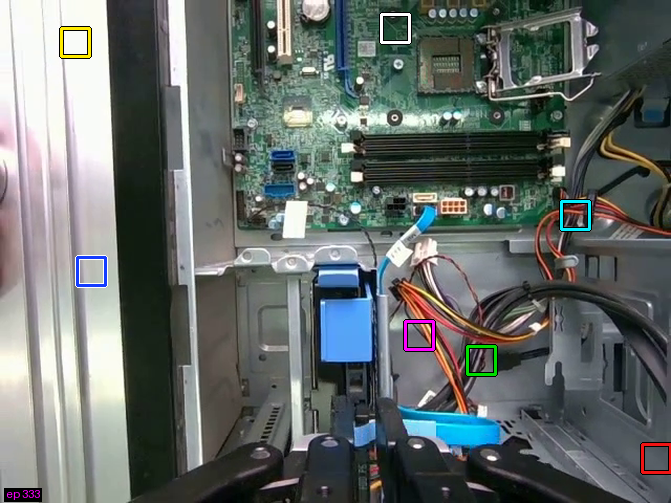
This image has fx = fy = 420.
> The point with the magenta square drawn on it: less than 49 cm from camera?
yes
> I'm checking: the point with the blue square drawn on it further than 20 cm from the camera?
yes
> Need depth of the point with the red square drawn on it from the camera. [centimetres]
22 cm
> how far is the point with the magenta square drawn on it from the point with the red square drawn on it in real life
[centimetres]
15 cm
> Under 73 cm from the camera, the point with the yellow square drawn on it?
yes
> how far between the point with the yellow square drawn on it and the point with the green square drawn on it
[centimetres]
38 cm
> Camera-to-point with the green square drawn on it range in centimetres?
26 cm
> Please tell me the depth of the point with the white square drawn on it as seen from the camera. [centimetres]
30 cm
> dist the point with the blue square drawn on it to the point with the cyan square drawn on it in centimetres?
37 cm
